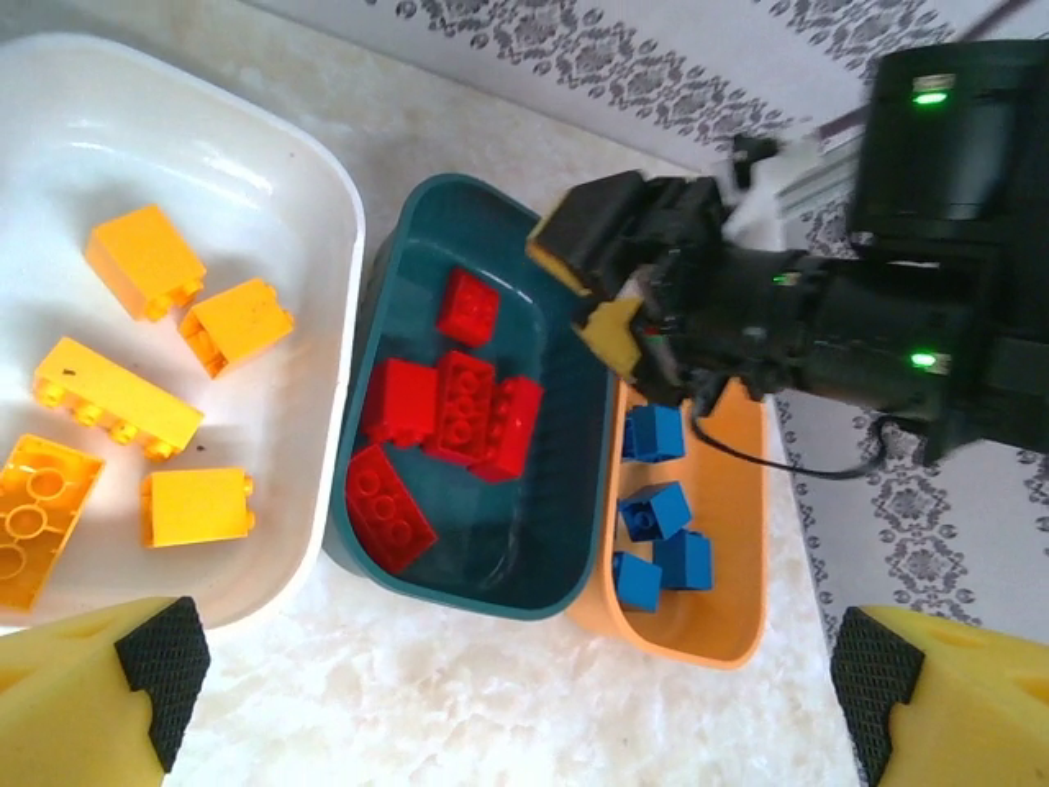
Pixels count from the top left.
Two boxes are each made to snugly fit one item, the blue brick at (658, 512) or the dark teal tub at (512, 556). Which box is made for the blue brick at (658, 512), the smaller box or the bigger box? the smaller box
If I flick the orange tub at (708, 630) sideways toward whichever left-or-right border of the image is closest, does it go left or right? right
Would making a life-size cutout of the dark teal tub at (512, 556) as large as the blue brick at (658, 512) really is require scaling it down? yes
